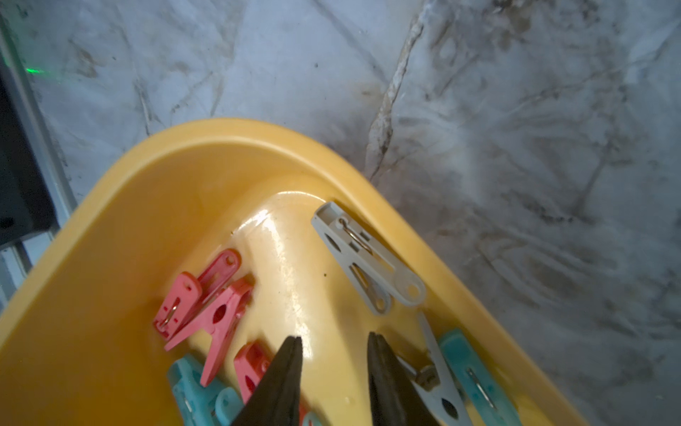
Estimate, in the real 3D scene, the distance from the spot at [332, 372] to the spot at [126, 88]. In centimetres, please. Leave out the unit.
18.0
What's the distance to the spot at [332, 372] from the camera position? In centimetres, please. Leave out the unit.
12.9
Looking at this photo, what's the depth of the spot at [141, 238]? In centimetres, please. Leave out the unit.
8.4
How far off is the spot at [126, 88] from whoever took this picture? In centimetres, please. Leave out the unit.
12.8
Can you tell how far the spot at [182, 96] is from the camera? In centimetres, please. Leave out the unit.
12.5
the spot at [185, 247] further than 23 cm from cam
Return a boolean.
False
